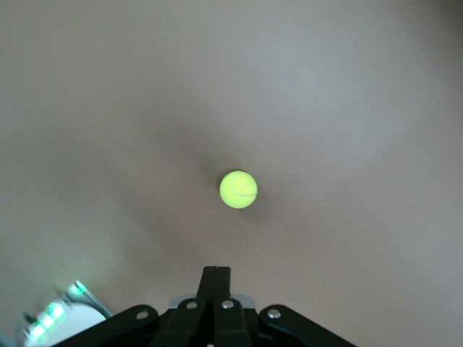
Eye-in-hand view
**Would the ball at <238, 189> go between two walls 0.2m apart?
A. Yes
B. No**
A. Yes

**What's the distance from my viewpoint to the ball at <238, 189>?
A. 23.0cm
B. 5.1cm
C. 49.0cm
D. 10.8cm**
C. 49.0cm

